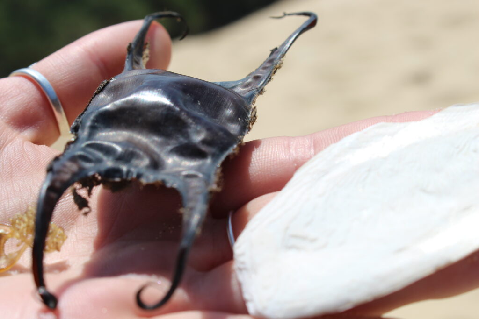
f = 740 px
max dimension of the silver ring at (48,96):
0.02 m
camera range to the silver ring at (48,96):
0.19 m
